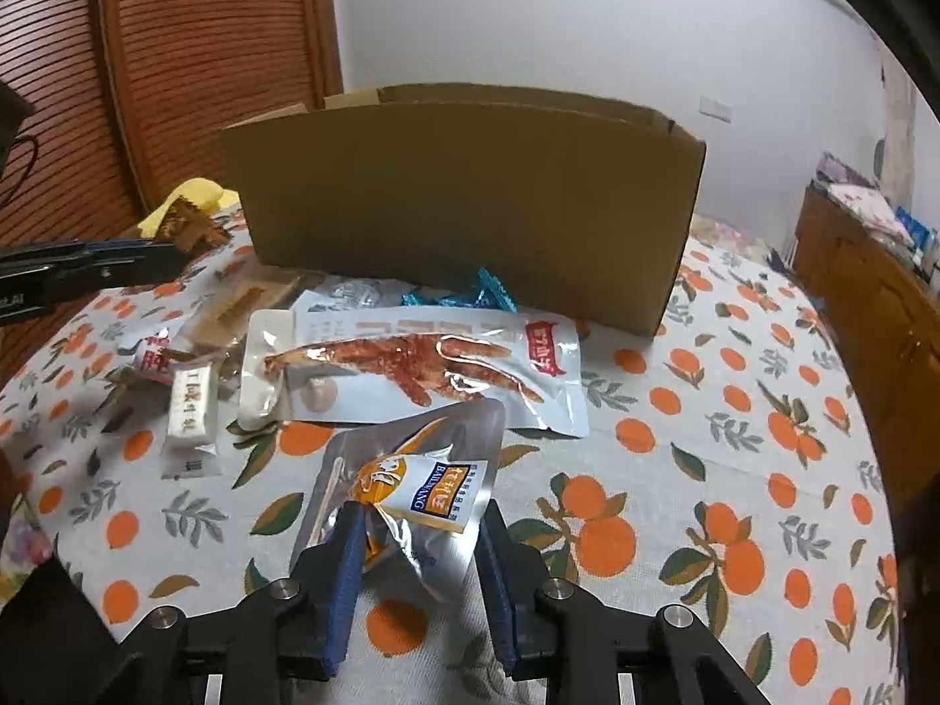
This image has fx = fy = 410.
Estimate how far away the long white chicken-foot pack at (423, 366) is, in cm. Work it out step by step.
True size ≈ 15.4 cm
Edges: (266, 357), (579, 375)
Size in pixels = √((579 - 266)² + (375 - 357)²) = 314 px
Distance from the camera = focal length × true size / size in pixels = 410 × 15.4 / 314 = 20.1 cm
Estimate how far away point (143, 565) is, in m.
0.138
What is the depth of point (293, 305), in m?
0.227
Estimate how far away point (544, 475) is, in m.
0.161
